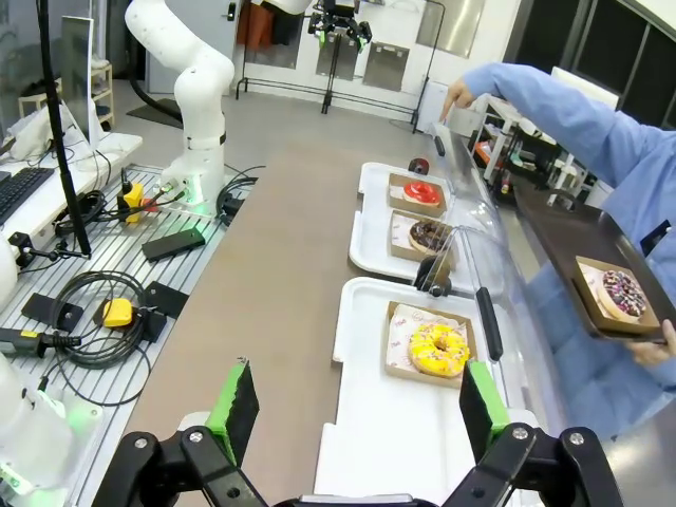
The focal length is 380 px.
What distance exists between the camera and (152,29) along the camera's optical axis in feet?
2.295

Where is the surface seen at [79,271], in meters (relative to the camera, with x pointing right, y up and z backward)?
(-0.603, -0.021, -0.748)

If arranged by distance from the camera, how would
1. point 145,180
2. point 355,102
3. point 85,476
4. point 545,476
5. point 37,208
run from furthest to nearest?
point 355,102 > point 145,180 > point 37,208 > point 85,476 > point 545,476

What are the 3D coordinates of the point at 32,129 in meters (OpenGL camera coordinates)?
(-1.007, 0.437, -0.907)

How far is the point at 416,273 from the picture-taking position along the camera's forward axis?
2.135ft

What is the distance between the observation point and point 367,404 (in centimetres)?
48.7

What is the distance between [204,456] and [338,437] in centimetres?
38.7

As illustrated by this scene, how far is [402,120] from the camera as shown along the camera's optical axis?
420.6 centimetres

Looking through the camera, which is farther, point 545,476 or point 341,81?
point 341,81

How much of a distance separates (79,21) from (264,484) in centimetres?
107.8

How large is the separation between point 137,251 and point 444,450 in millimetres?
785

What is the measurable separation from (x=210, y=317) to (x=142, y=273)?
35.0 cm

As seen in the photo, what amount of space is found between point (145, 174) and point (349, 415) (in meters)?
0.998

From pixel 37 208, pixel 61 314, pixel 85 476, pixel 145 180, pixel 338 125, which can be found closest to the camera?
pixel 85 476

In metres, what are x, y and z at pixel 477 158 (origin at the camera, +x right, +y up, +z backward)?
(1.309, 0.980, -3.373)

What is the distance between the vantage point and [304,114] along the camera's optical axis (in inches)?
148.81

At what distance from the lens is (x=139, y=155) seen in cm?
274.5

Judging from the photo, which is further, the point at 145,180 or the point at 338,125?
the point at 338,125

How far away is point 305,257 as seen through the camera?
709 mm

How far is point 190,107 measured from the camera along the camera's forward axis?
823 mm

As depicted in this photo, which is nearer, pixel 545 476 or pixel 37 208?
pixel 545 476

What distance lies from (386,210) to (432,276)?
289mm

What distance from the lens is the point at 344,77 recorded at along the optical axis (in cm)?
394.2
